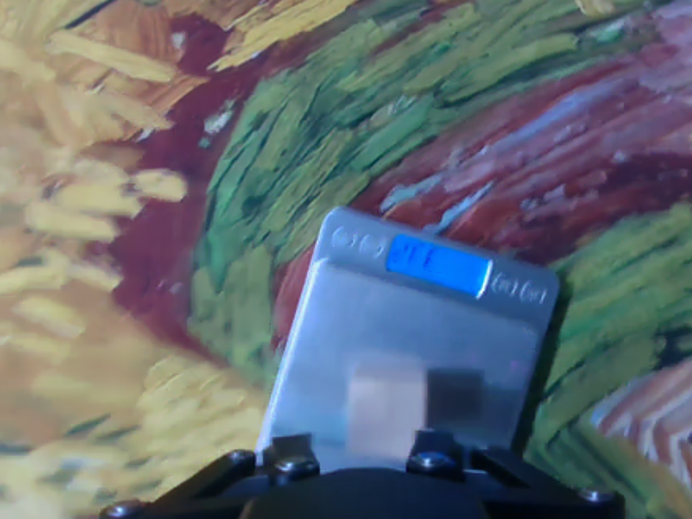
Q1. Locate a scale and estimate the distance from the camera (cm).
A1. column 338, row 310, 31 cm

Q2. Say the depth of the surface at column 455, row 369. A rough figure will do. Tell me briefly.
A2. The z-distance from the camera to the surface at column 455, row 369 is 31 cm.

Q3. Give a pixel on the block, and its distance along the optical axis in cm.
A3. column 382, row 402, 28 cm

